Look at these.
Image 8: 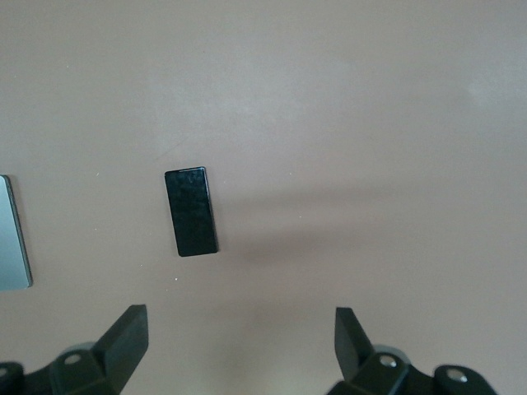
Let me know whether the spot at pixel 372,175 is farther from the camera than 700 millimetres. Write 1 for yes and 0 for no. 0
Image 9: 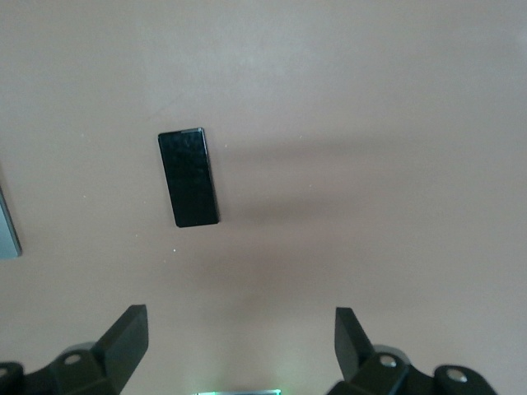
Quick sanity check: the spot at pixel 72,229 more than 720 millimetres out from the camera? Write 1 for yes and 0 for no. 0
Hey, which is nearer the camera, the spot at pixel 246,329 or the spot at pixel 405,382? the spot at pixel 405,382
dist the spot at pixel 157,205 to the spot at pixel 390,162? approx. 385 millimetres
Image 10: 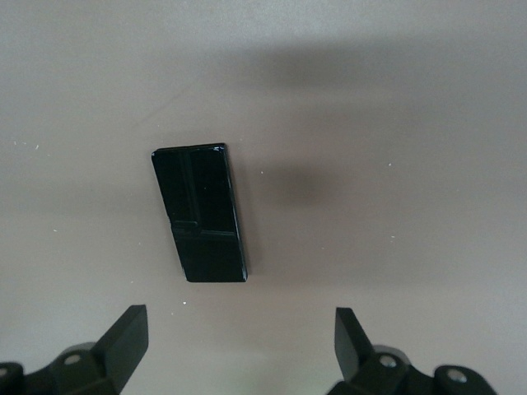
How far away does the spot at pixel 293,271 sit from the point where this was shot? approx. 357 millimetres
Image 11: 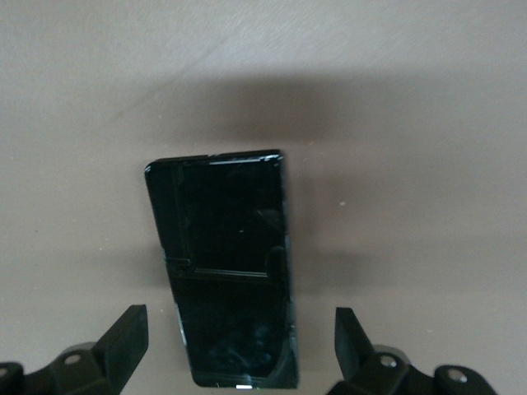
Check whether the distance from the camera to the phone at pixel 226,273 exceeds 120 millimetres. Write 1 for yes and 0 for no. 1
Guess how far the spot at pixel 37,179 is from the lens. approx. 176 millimetres
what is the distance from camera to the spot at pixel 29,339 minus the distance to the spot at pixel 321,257 approx. 39 millimetres
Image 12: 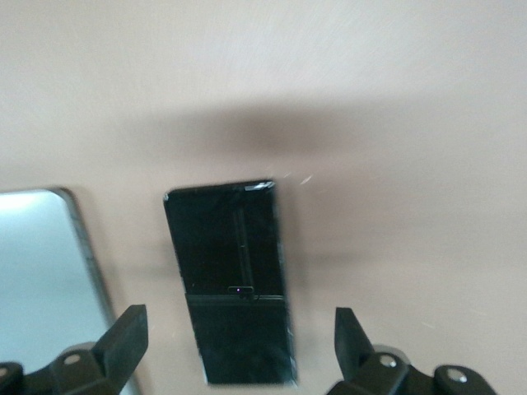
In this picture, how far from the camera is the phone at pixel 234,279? approx. 213 millimetres
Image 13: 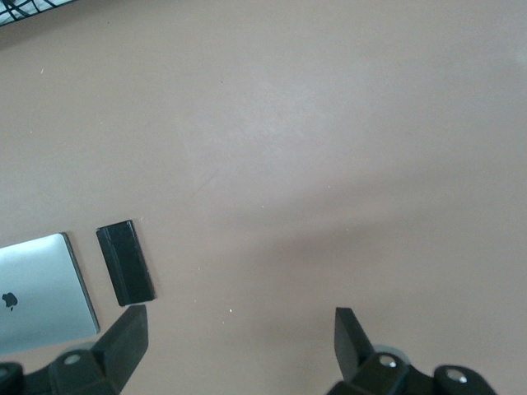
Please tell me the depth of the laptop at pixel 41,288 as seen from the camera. approx. 616 millimetres
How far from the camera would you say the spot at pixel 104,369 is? approx. 113 millimetres
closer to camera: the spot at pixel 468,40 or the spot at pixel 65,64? the spot at pixel 468,40
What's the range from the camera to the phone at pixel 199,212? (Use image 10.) approx. 320 millimetres
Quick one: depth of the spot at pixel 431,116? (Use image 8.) approx. 552 millimetres
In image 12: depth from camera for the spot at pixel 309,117 approx. 186 millimetres
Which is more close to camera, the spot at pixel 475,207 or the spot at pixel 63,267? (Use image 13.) the spot at pixel 475,207
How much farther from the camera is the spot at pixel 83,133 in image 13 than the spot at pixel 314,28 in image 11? 431 millimetres
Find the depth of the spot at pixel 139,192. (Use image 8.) approx. 568 millimetres
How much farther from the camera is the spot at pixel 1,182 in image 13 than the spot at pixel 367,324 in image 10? 217 millimetres
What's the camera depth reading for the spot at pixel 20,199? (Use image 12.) approx. 207 millimetres
